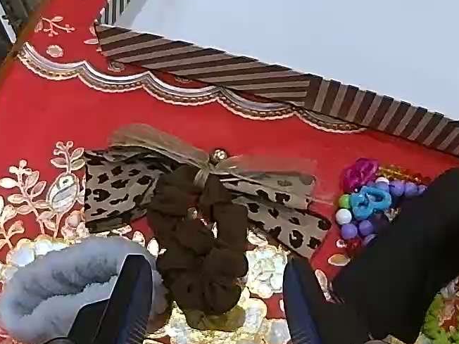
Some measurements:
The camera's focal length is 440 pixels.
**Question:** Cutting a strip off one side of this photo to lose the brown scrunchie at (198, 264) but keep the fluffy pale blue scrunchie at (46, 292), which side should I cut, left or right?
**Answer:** right

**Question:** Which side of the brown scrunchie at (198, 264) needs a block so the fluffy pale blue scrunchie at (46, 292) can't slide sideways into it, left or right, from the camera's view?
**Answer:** left

